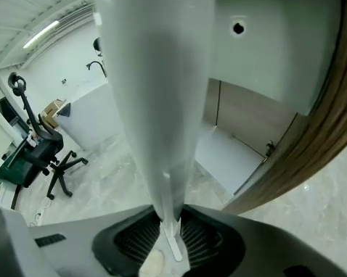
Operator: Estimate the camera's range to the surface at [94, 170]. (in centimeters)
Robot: 93.0 cm, roughly.
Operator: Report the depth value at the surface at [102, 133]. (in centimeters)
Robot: Close to 118.8 cm.
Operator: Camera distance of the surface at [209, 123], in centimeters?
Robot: That's 77.1 cm.
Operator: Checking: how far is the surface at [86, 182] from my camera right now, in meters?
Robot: The surface at [86, 182] sits about 0.847 m away.
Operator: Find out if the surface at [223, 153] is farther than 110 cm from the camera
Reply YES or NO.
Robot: NO
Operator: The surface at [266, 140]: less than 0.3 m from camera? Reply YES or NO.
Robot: NO
